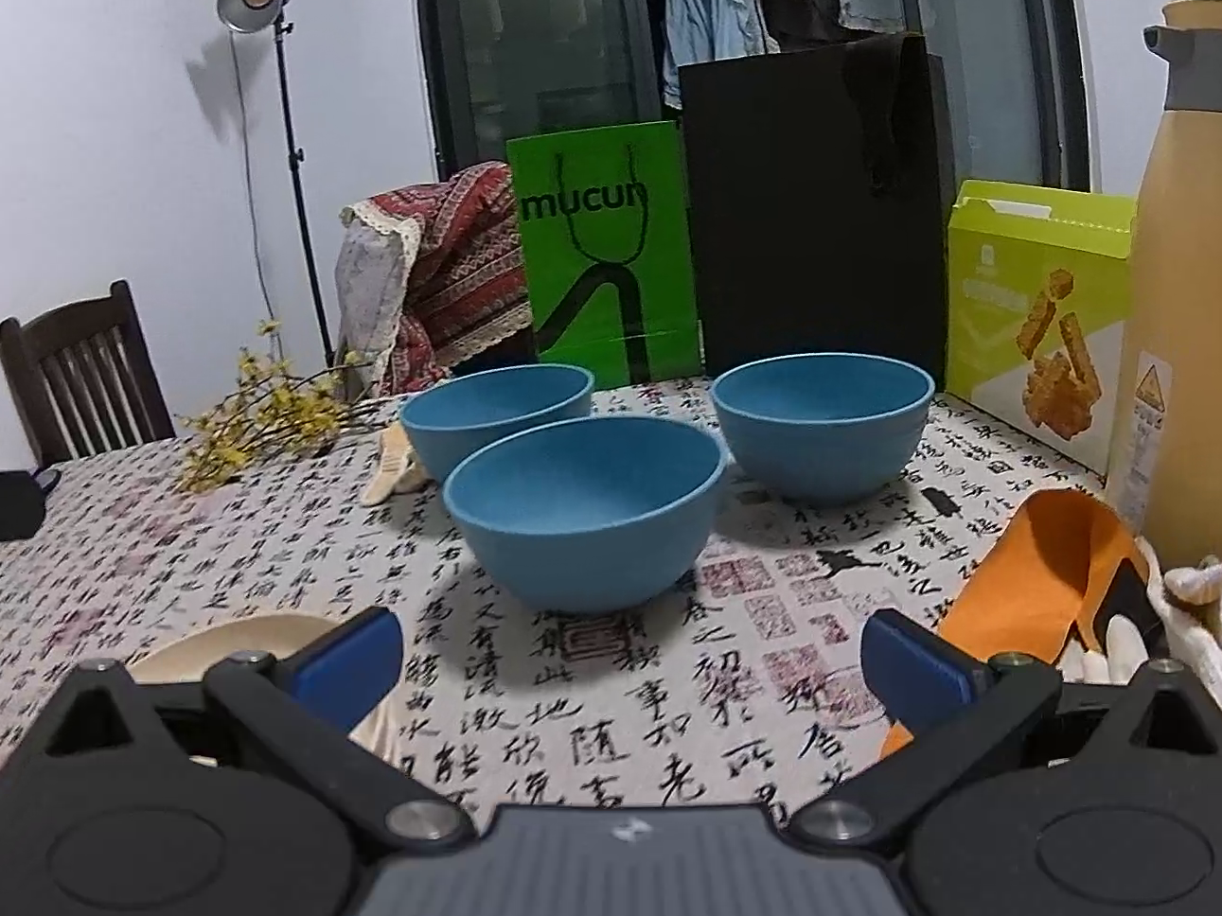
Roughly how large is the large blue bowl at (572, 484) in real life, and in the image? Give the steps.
Real span ≈ 12.6 cm
Opposite edges: (464, 535), (720, 496)
Span in the image = sqrt((720 - 464)^2 + (535 - 496)^2) = 259 px
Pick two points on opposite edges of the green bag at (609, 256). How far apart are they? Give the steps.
Real span ≈ 17.1 cm
Opposite edges: (525, 266), (689, 248)
Span in the image = sqrt((689 - 525)^2 + (266 - 248)^2) = 165 px
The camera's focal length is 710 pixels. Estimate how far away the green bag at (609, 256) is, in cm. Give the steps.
Depth = focal length * real span / span in the image = 710 * 17.1 / 165 = 73.6 cm
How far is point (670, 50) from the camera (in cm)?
251.1
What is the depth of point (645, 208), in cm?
68.9
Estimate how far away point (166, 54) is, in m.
1.32
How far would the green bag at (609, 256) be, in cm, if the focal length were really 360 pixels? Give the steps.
Depth = focal length * real span / span in the image = 360 * 17.1 / 165 = 37.3 cm
